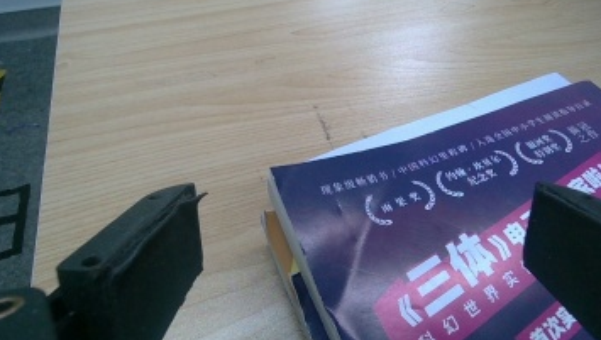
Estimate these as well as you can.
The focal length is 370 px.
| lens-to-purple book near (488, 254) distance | 0.13 m |
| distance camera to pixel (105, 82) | 0.24 m |
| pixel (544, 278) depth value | 0.09 m |
